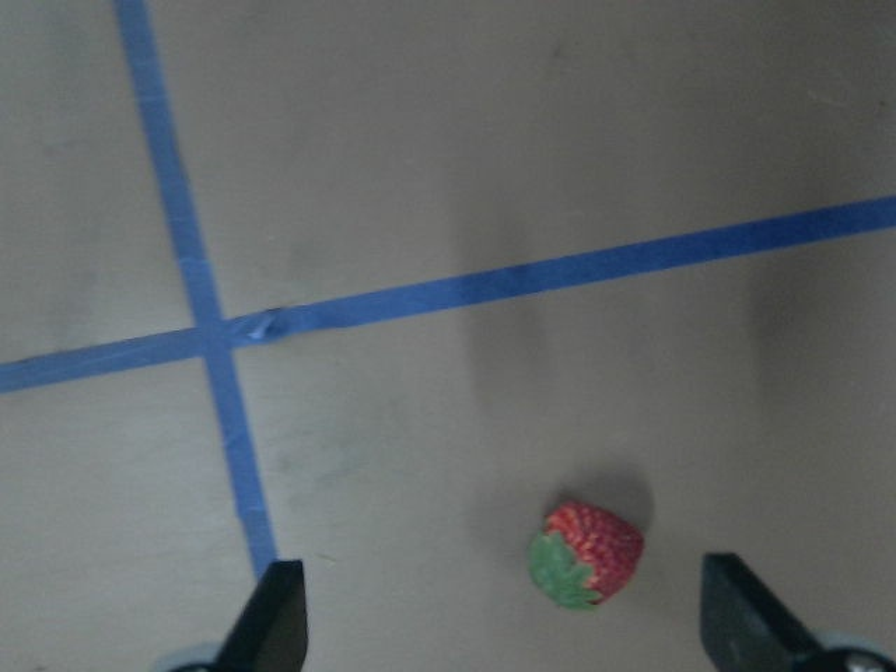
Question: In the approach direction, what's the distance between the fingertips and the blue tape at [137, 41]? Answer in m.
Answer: 0.049 meters forward.

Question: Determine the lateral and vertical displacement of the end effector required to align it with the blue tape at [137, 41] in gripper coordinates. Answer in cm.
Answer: It's 10.7 centimeters to the left and 14.3 centimeters up in the gripper's frame.

